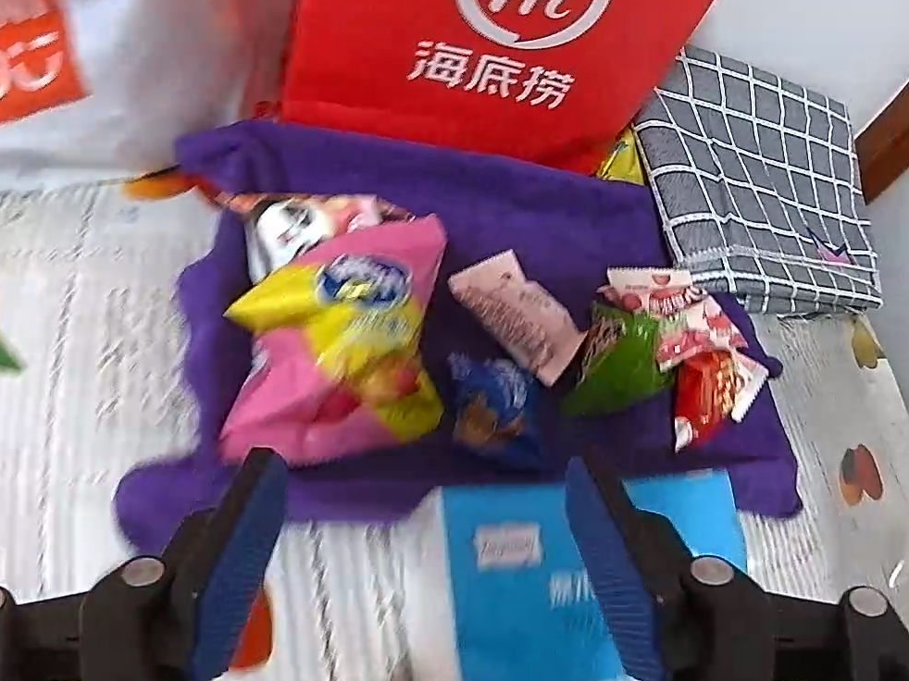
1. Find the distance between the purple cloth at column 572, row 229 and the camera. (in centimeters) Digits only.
37.7
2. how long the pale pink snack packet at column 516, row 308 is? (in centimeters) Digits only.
7.5
